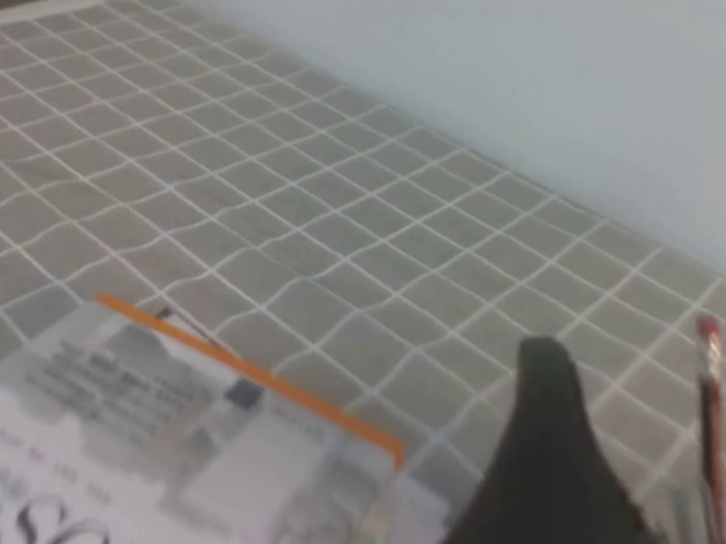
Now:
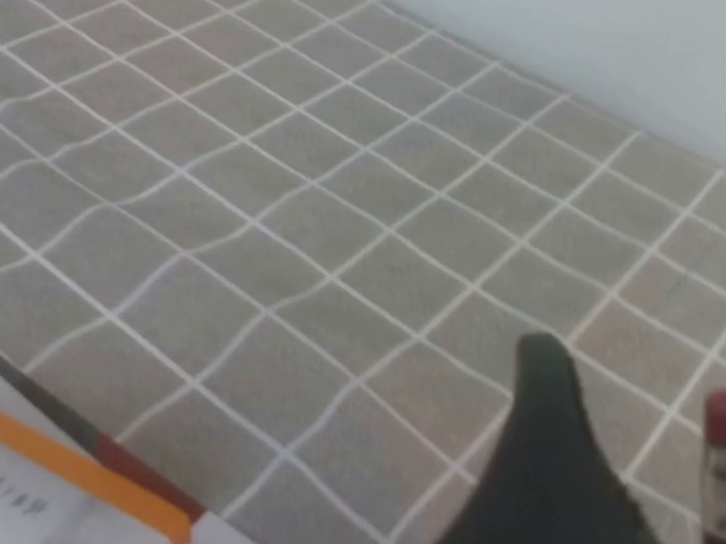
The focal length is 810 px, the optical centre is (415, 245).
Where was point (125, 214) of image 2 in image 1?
[311, 284]
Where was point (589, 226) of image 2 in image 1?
[627, 310]
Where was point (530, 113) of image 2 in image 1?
[581, 231]
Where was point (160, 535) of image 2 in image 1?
[390, 453]
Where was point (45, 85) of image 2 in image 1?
[243, 197]
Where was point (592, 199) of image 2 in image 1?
[628, 292]
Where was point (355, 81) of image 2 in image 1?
[455, 203]
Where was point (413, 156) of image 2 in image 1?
[500, 257]
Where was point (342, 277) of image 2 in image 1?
[460, 333]
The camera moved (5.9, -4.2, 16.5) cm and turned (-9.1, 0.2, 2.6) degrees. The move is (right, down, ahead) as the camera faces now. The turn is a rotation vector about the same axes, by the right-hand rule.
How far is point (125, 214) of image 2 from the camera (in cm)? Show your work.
Match in image 1: (311, 284)
Lens distortion: small
With the camera's turn undone = (311, 284) rotated by (9.1, -0.2, -2.6) degrees = (307, 160)
Shift in x = 307 − 125 = 182 px
Pixels from centre = 307 − 415 = -108 px
Depth = (focal length × move right − pixels from centre × move ahead) / shift = (810 × 5.9 − (-108) × 16.5) / 182 = (4779 − (-1782)) / 182 = 6561 / 182 = 36.0 cm
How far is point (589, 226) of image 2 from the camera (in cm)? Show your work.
Match in image 1: (627, 310)
Lens distortion: small
With the camera's turn undone = (627, 310) rotated by (9.1, -0.2, -2.6) degrees = (624, 171)
Shift in y = 171 − 226 = -55 px
Pixels from centre = 171 − 245 = -74 px
Depth = (focal length × move down − pixels from centre × move ahead) / shift = (810 × (-4.2) − (-74) × 16.5) / (-55) = (-3402 − (-1221)) / (-55) = -2181 / (-55) = 39.7 cm
